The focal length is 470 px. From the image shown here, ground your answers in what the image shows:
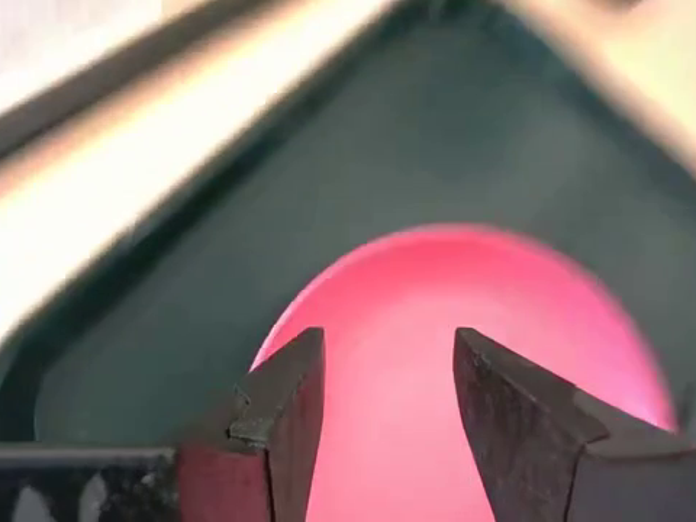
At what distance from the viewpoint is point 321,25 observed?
0.372 metres

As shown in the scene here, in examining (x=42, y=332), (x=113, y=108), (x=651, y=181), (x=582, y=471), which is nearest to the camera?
(x=582, y=471)

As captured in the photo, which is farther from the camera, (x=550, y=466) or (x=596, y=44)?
(x=596, y=44)

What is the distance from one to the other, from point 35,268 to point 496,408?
294mm

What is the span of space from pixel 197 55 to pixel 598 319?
0.330m

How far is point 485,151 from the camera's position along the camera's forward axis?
36.6 cm

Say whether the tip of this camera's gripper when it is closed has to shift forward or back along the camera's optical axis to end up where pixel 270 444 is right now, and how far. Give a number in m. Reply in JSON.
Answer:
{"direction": "back", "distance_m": 0.050}

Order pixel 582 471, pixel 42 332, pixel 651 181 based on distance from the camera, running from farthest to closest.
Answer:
pixel 651 181
pixel 42 332
pixel 582 471

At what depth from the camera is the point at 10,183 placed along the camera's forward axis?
29.2cm

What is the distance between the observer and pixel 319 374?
0.305 feet

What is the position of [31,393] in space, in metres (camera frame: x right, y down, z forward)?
(-0.174, 0.073, 0.255)

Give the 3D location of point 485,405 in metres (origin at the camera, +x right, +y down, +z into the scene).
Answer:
(0.025, 0.026, 0.085)

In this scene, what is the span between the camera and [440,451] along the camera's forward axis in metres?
0.286

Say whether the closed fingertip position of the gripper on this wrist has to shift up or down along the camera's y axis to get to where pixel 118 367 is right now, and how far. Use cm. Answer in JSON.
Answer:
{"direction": "down", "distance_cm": 4.2}

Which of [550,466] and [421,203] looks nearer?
[550,466]

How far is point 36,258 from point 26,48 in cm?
14.2

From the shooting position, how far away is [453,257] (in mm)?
300

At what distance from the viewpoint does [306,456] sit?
0.082 m

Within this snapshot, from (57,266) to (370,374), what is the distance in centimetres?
20.2

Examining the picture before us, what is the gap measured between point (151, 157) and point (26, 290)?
112 millimetres

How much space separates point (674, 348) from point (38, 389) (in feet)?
1.406

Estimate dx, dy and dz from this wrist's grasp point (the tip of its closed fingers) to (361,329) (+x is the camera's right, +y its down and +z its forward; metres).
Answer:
(-0.002, 0.022, 0.181)

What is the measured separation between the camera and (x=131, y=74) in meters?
0.325

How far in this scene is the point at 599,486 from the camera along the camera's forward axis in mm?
54

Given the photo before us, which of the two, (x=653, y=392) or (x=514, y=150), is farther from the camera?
(x=514, y=150)

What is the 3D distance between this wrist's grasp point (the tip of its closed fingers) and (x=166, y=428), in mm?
208

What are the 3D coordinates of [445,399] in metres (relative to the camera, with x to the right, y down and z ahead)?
(0.062, 0.087, 0.295)
